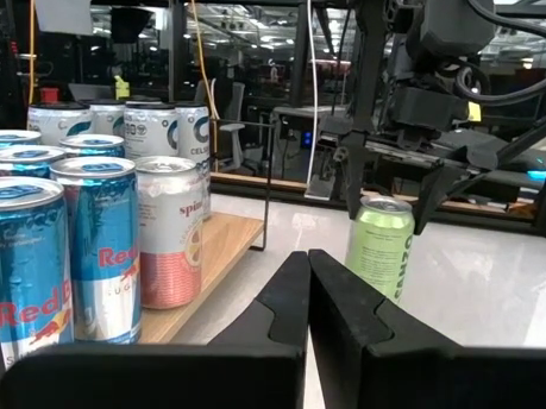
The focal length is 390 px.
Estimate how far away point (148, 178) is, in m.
0.286
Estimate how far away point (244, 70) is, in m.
3.353
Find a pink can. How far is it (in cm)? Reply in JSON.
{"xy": [165, 230], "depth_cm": 29.6}
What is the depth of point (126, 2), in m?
3.315
